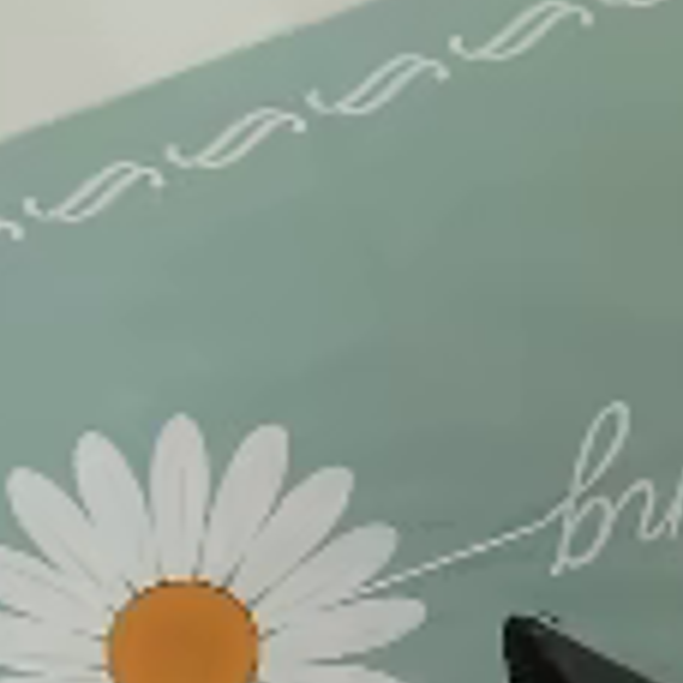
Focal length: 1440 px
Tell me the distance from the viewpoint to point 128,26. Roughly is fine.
It's 33 cm away.
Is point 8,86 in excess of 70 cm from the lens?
No
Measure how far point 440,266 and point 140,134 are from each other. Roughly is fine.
Roughly 8 cm.
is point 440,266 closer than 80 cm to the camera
Yes
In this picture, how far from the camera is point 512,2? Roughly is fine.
Its depth is about 34 cm.
